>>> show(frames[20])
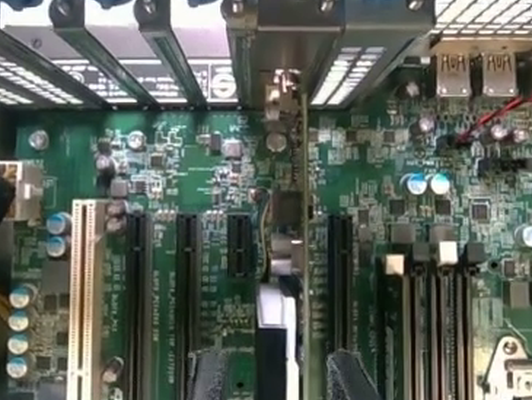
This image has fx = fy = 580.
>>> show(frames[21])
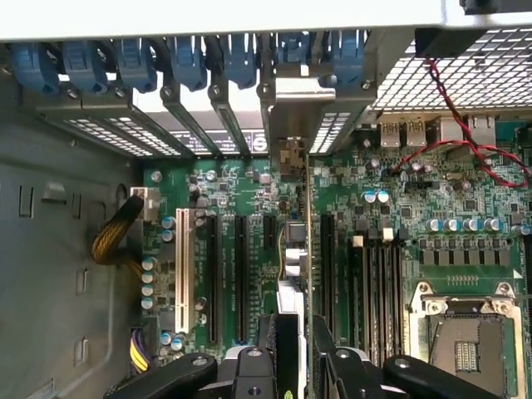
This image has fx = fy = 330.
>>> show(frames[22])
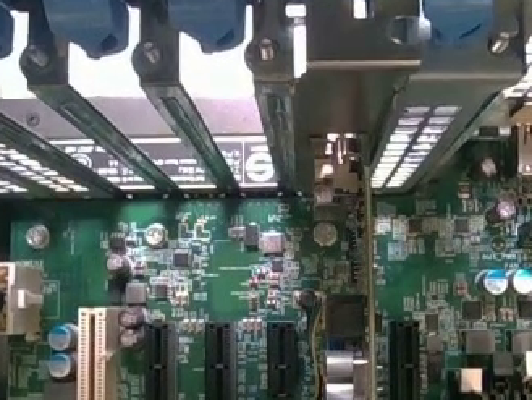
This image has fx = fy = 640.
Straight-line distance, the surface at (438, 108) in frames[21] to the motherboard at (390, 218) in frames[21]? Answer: ~0.079 meters.
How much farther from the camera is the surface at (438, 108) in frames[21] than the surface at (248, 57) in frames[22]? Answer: 0.085 meters.
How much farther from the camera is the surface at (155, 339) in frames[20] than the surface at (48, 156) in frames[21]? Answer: 0.080 meters.
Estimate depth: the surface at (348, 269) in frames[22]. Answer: ~0.216 meters.
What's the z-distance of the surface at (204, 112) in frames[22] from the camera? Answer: ~0.146 meters.
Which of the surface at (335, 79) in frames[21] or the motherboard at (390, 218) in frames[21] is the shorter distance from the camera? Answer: The surface at (335, 79) in frames[21].
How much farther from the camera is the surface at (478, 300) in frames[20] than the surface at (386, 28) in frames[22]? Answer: 0.129 meters.
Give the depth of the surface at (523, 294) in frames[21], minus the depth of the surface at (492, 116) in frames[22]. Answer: 0.037 meters.
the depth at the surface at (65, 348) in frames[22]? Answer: ~0.212 meters.
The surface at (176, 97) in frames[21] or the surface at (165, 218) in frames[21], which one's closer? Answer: The surface at (176, 97) in frames[21].
